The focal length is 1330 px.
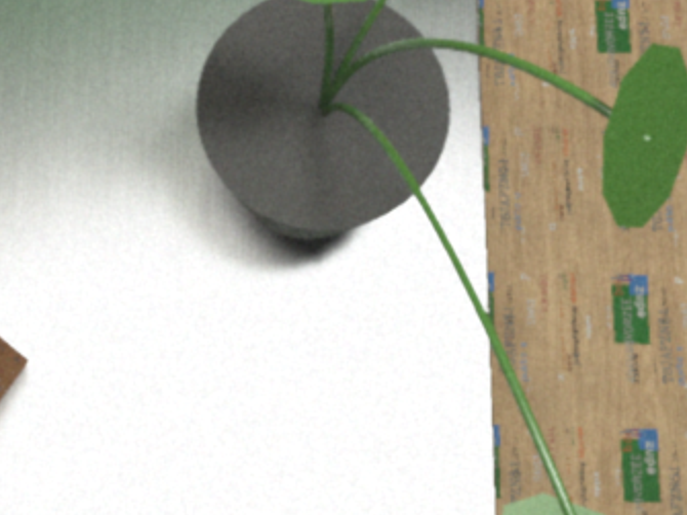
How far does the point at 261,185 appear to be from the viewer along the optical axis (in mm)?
656

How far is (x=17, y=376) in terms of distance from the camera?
73.6 cm

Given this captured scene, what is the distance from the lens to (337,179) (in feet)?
2.167

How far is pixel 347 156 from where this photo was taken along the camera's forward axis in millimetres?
663

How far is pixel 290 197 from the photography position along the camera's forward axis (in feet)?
2.154

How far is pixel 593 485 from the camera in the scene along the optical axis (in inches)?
57.28

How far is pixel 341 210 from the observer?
658 millimetres

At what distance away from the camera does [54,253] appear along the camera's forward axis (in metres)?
0.755
